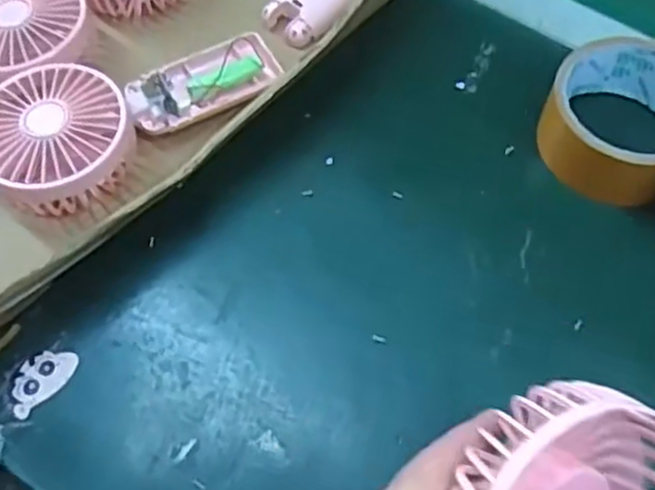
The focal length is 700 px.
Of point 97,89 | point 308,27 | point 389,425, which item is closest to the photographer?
point 389,425

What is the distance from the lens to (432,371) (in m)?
0.37

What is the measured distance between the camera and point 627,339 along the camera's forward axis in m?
0.38

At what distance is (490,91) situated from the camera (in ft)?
1.47

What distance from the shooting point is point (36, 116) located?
394 mm

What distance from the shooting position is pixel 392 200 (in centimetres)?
41.9

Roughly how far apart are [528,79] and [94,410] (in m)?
0.33

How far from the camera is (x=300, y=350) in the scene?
381 mm

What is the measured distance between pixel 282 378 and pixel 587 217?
196mm

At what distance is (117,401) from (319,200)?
158 mm

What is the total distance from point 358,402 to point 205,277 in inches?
4.31

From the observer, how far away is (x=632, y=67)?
42.3 cm

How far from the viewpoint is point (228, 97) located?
43.7cm

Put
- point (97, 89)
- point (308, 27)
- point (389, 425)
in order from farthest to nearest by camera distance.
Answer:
point (308, 27) > point (97, 89) > point (389, 425)

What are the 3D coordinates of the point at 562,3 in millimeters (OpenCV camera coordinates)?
(160, -165, 470)

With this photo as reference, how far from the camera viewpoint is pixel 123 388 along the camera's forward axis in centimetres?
37.6

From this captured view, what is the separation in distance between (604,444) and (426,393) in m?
0.10

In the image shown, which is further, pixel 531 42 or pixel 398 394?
pixel 531 42

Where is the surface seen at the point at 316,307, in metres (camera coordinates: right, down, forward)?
(-0.006, 0.034, 0.390)

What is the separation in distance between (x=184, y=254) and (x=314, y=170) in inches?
3.65

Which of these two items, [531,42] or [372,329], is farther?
[531,42]

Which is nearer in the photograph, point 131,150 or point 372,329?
point 372,329

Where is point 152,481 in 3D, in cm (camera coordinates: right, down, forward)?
(-8.6, 11.6, 35.2)
